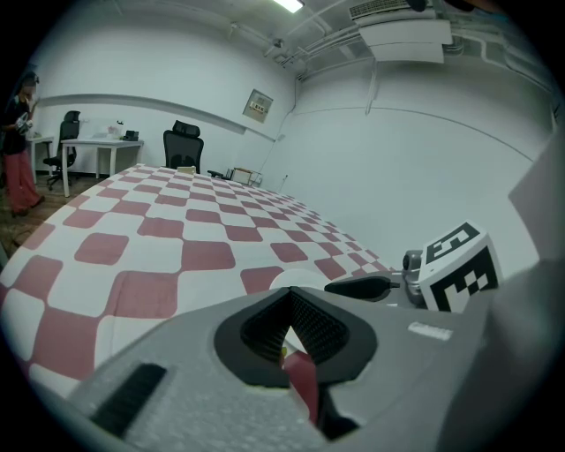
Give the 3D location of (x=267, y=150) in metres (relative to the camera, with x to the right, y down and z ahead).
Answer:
(-0.368, -1.594, 2.650)

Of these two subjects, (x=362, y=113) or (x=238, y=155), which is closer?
(x=362, y=113)

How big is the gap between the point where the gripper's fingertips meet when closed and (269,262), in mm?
143

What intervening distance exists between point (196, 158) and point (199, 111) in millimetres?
1220

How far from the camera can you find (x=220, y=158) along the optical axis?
228.8 centimetres

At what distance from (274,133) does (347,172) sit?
193.1 centimetres

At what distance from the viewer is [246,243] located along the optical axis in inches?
10.77

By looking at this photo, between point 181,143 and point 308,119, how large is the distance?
198.7 centimetres

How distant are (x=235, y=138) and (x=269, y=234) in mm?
2689

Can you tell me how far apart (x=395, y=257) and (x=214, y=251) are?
1.417 meters

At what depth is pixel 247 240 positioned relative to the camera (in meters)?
0.284

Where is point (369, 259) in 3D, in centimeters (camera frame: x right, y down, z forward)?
(32.3, 13.8, 45.1)

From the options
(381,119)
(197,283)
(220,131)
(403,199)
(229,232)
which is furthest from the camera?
(220,131)

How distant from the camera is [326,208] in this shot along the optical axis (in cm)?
164.0

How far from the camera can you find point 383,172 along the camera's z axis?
1.121 meters

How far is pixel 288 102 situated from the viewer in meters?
2.226

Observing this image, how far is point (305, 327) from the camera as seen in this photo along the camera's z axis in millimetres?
82

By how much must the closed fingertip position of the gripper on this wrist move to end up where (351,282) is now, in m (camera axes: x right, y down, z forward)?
(0.088, 0.030, 0.060)

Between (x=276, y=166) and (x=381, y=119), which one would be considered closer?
(x=381, y=119)

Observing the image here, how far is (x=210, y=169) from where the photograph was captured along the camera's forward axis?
2.294m

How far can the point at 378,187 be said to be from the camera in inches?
45.94

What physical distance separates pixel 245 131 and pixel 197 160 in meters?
1.353

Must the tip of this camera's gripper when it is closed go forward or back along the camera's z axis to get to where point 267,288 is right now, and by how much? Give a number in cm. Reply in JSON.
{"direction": "forward", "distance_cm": 7.9}

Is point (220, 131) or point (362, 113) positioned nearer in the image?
point (362, 113)

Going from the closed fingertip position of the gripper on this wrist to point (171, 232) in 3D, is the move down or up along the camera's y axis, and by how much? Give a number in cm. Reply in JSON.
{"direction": "up", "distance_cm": 3.8}

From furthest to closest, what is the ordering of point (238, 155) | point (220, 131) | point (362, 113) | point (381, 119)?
1. point (238, 155)
2. point (220, 131)
3. point (362, 113)
4. point (381, 119)

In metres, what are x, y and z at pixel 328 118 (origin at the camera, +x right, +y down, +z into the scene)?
(0.656, -1.582, 1.634)
